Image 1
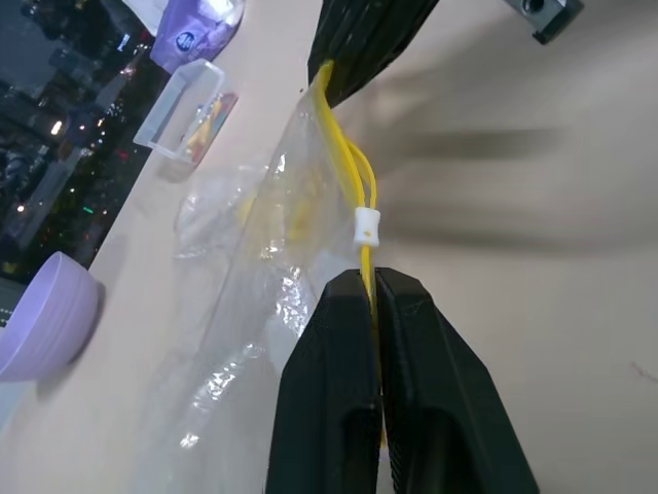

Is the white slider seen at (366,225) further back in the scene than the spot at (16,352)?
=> no
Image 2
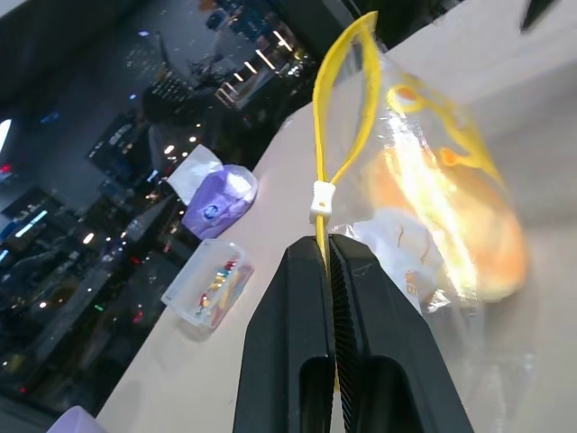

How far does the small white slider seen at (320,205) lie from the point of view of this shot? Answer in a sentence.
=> The depth of the small white slider seen at (320,205) is 10.3 cm.
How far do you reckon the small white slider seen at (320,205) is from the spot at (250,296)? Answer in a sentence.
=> Measured point to point, the small white slider seen at (320,205) and the spot at (250,296) are 30.7 cm apart.
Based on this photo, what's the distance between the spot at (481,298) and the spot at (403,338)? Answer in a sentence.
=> Measured in 3D, the distance from the spot at (481,298) to the spot at (403,338) is 10.3 cm.
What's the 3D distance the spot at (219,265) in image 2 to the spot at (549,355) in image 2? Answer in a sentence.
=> The distance separating the spot at (219,265) in image 2 and the spot at (549,355) in image 2 is roughly 40.0 cm.
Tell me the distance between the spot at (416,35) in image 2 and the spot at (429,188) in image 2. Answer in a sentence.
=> The 3D distance between the spot at (416,35) in image 2 and the spot at (429,188) in image 2 comes to 50.8 cm.
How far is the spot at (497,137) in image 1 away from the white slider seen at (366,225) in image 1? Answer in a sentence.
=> The spot at (497,137) in image 1 and the white slider seen at (366,225) in image 1 are 8.8 cm apart.
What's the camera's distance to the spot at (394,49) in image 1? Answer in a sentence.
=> The spot at (394,49) in image 1 has a depth from the camera of 13.4 cm.
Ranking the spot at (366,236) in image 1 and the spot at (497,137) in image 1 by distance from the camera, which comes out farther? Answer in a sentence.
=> Between the spot at (366,236) in image 1 and the spot at (497,137) in image 1, the more distant from the lens is the spot at (497,137) in image 1.
